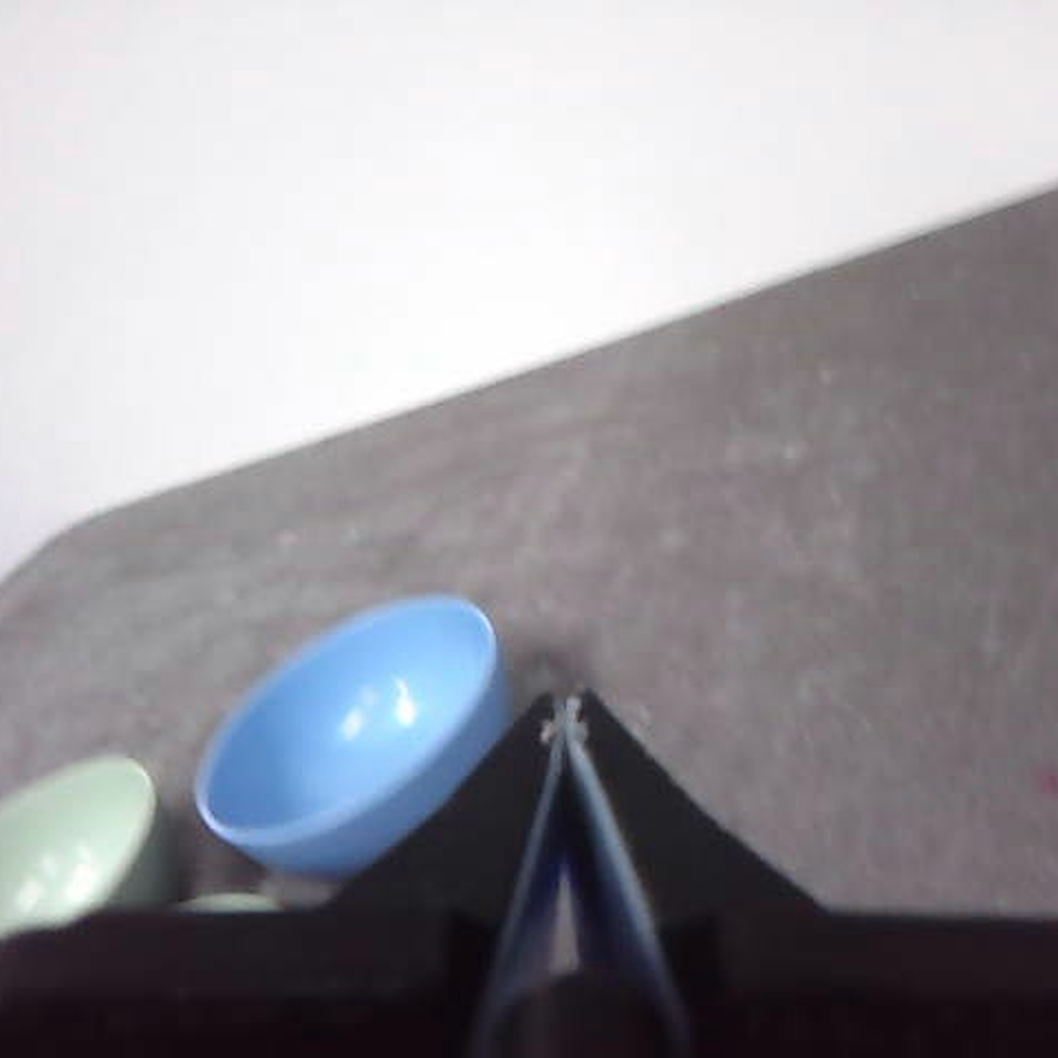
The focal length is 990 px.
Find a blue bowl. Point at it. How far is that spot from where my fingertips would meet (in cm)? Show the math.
Where the fingertips would meet: at (565, 717), depth ~ 13.4 cm
Blue bowl: at (349, 739), depth ~ 46.3 cm
Forward = object depth - fingertip depth = 46.3 - 13.4 = 32.9 cm
Right of the fingertips ~ -10.1 cm
Down from the fingertips ~ 7.4 cm
Straight-line distance = sqrt(forward**2 + right**2 + down**2) = sqrt(32.9**2 + (-10.1)**2 + 7.4**2) = 35.2 cm
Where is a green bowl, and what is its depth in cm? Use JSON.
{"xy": [9, 895], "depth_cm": 46.3}
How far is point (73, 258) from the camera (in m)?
0.854
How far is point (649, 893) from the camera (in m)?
0.082
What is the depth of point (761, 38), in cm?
65.7
